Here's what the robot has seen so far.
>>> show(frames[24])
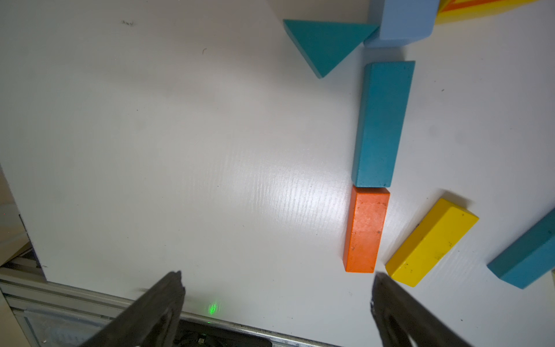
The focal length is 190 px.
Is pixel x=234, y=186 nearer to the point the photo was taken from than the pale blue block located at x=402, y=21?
Nope
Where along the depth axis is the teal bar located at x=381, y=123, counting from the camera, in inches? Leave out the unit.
5.8
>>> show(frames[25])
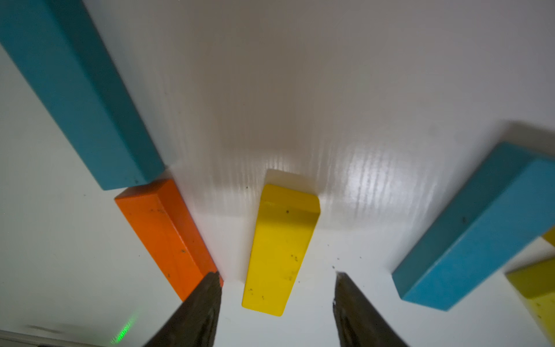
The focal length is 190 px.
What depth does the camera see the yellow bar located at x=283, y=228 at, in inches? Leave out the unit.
3.9
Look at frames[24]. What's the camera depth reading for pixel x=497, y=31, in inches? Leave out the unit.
5.2
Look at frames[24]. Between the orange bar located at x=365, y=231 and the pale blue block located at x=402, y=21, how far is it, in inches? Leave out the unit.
6.0
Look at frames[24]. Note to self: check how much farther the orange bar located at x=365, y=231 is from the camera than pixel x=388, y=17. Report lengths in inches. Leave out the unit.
2.9
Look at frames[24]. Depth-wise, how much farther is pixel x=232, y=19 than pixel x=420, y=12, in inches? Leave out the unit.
1.4
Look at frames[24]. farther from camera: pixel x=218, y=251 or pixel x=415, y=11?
pixel x=218, y=251
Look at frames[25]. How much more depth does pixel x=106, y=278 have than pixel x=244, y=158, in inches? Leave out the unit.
2.6
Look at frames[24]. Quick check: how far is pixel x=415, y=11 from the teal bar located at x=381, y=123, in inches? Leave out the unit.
2.5
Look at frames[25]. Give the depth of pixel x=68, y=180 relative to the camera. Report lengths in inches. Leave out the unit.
4.7
